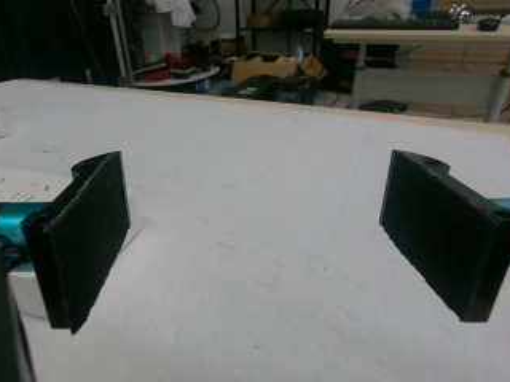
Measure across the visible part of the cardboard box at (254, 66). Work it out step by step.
Physical size ≈ 46.2 cm
Opposite edges: (232, 70), (290, 61)
Size in the image = √((290 - 232)² + (70 - 61)²) = 59 px
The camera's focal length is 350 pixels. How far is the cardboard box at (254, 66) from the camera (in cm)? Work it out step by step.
Depth = focal length · physical size / size in the image = 350 · 46.2 / 59 = 274.1 cm
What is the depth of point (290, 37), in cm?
316.0
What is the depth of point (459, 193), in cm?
7.9
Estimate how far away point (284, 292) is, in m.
0.19
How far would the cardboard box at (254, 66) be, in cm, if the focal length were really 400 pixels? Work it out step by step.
Depth = focal length · physical size / size in the image = 400 · 46.2 / 59 = 313.2 cm
